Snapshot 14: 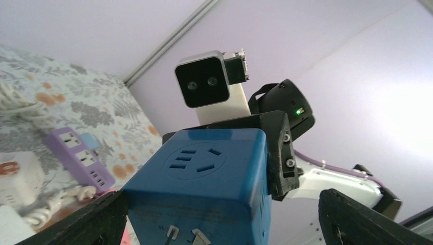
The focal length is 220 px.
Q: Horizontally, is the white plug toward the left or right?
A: Left.
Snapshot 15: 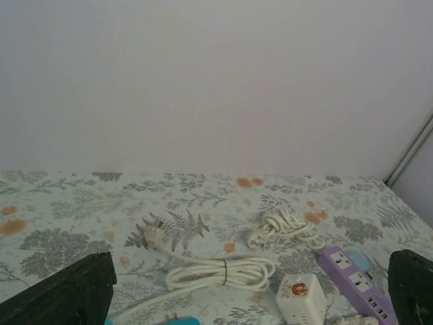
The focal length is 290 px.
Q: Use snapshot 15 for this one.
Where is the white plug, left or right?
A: Right.
